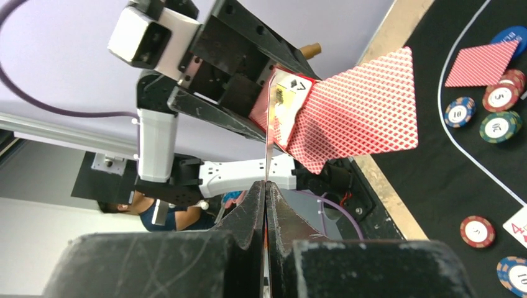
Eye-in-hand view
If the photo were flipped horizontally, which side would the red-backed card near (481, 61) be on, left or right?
left

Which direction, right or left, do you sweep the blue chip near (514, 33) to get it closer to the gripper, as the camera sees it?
left

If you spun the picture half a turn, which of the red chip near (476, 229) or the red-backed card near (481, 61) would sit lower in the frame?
the red-backed card

